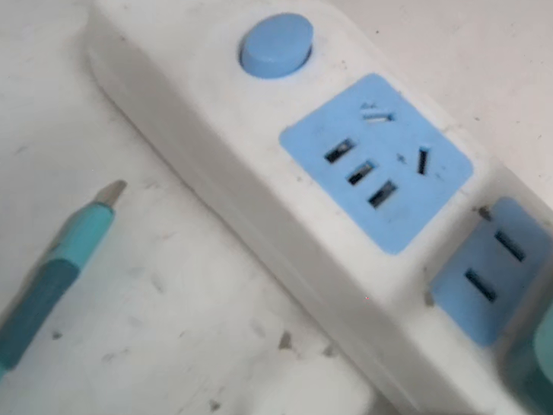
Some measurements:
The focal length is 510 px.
Q1. I'd like the distance from the camera to the spot at [253, 336]. Give it in m.
A1. 0.117

Q2. i need the depth for the spot at [144, 170]
Give it in m.
A2. 0.132

Q3. how far away is the spot at [139, 54] from the camera in this shot
Give it in m.
A3. 0.118

Q4. So how far away from us is the spot at [299, 27] in this picture? Give it in m.
A4. 0.119

